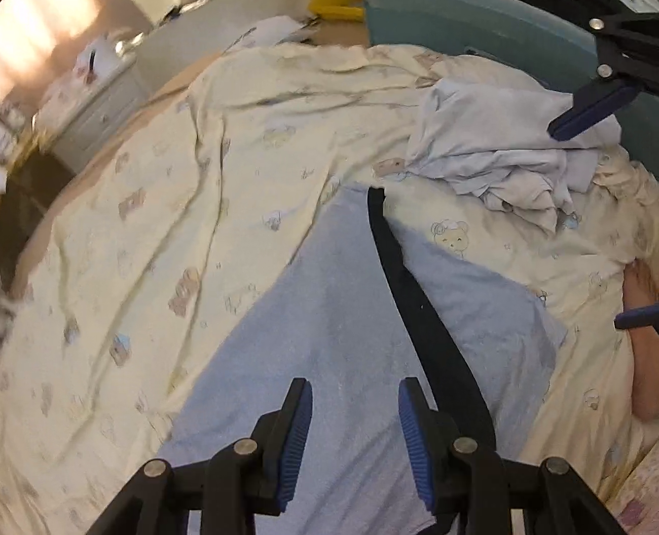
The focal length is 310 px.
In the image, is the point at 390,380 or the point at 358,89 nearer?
the point at 390,380

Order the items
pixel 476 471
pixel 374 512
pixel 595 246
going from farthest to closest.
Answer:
1. pixel 595 246
2. pixel 374 512
3. pixel 476 471

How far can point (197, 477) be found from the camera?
0.064m

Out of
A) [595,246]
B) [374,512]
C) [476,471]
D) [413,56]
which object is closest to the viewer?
[476,471]

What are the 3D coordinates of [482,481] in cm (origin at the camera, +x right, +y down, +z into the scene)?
(3.6, 5.0, 5.5)

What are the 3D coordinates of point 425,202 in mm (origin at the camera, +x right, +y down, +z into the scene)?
(126, -89, 397)

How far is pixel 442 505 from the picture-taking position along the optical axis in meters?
0.056

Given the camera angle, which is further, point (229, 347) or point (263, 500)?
point (229, 347)

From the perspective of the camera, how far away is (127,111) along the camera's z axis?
3.094ft

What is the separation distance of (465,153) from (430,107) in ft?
0.279

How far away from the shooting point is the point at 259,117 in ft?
1.675

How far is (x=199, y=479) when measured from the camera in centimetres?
6.4

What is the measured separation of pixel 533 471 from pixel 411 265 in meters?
0.314

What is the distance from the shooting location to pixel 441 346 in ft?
1.008

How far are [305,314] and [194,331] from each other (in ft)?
0.505

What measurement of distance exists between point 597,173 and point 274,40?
1593 millimetres

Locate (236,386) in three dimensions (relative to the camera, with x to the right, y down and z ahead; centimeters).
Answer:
(-11.0, 13.4, 33.1)

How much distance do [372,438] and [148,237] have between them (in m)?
0.435

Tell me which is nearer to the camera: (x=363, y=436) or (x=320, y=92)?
(x=363, y=436)

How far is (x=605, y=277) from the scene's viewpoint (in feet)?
1.001

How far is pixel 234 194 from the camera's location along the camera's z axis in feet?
1.521

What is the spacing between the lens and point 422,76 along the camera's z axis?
1.473 feet

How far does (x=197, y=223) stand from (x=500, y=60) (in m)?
0.574
